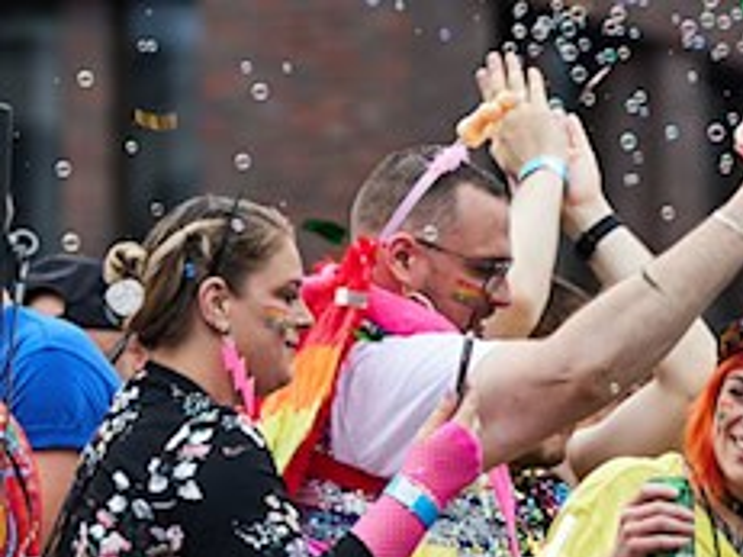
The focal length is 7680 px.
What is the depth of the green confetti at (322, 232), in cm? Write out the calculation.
Edges: (305, 219), (345, 239)
Real size ≈ 8.7 cm
Size in pixels = √((345 − 305)² + (239 − 219)²) = 45 px
Depth = focal length × real size ÷ size in pixels = 7680 × 8.7 ÷ 45 = 1484.8 cm
